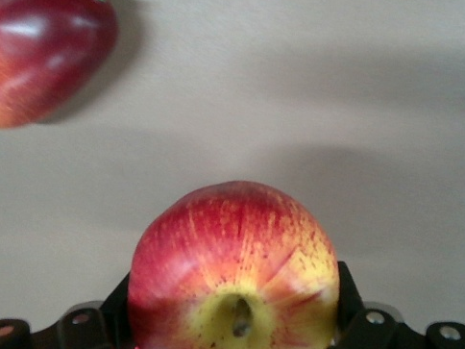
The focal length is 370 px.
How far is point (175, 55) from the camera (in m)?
0.23
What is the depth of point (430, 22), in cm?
21.3
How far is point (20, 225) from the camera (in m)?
0.28
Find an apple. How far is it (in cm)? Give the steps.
Location: (233, 287)
Edge pixels: (130, 277), (337, 277)
Size in the image = 337 − 130 = 207 px
True size ≈ 6.8 cm
Distance from the camera = focal length × true size / size in the image = 370 × 6.8 / 207 = 12.2 cm
